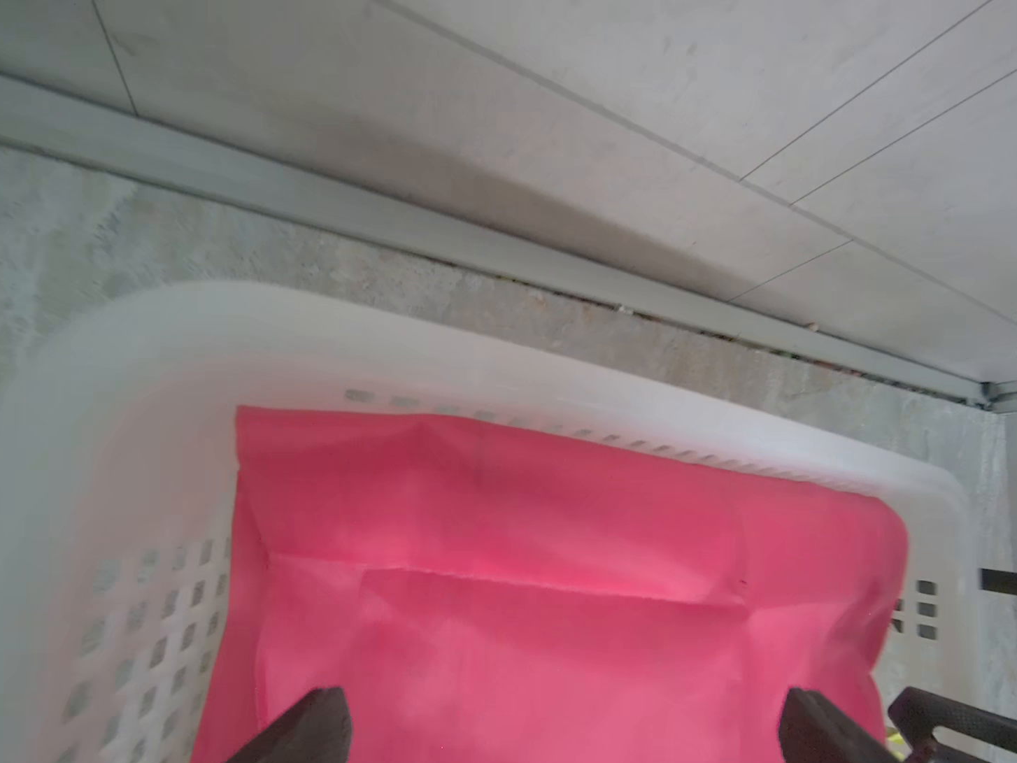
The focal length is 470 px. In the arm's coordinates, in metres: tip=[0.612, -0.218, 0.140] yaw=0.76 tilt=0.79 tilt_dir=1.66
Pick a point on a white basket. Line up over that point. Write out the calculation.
White basket: pixel (70, 636)
Spot straight below the gripper: (462, 622)
Offset right in the image ~ -0.081 m
Offset up in the image ~ 0.016 m, after correcting for the viewing angle (in raw pixels, the point is below the landing spot)
Image right, in the arm's axes = (cos(yaw), sin(yaw)) = (cos(0.76), sin(0.76)) = (0.725, 0.689)
Image up, in the arm's axes = (-sin(yaw), cos(yaw)) = (-0.689, 0.725)
Move = offset right * image right + offset up * image up = -0.081 * (0.725, 0.689) + 0.016 * (-0.689, 0.725) = (-0.070, -0.044) m
Goal = tip + move = (0.612, -0.218) + (-0.070, -0.044) = (0.542, -0.262) m
Distance to move = sqrt((-0.070)**2 + (-0.044)**2) = 0.083 m
Lined up before moving (within 0.02 m)? 0.083 >= 0.02, so no
